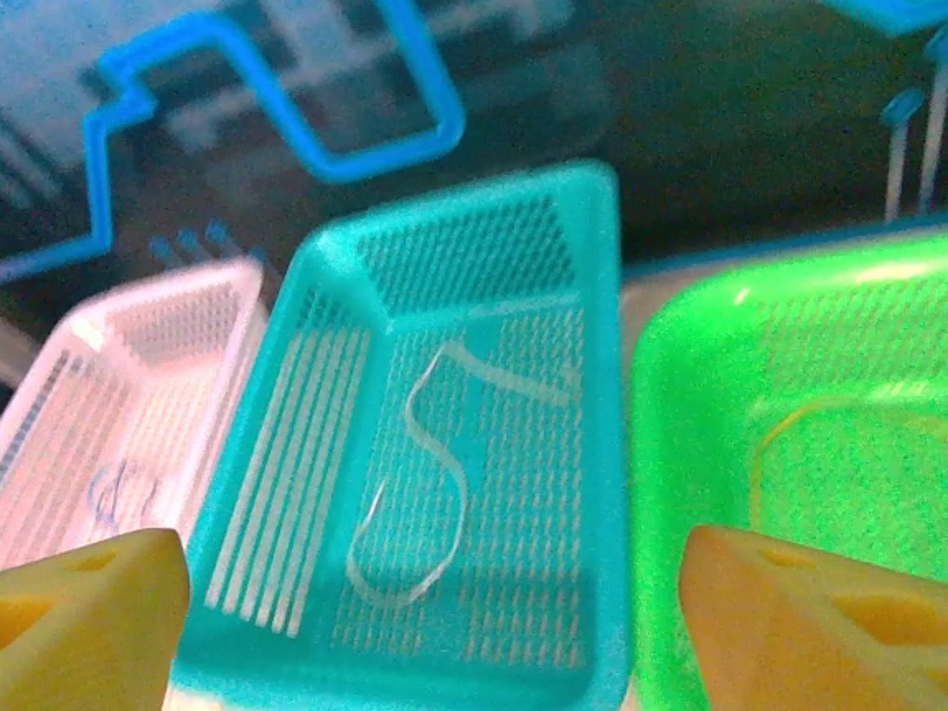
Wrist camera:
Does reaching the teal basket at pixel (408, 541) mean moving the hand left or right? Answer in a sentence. Measured against the claw, the teal basket at pixel (408, 541) lies left.
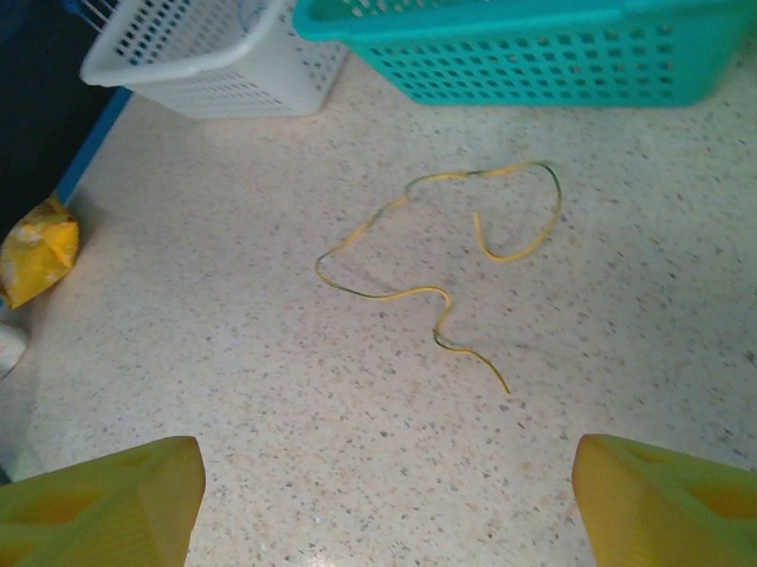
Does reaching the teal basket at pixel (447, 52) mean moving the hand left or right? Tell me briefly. Measured against the claw, the teal basket lies right.
